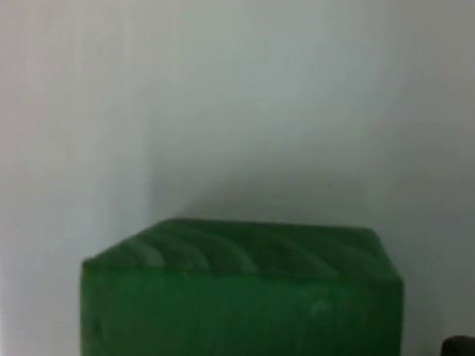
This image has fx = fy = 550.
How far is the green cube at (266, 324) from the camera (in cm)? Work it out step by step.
True span ~ 4.9 cm
Opposite edges: (81, 324), (401, 324)
Span in pixels = 401 - 81 = 320 px
Distance = focal length * true span / span in pixels = 550 * 4.9 / 320 = 8.4 cm
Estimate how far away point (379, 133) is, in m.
0.126
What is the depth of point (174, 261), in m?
0.089
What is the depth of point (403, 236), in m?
0.129
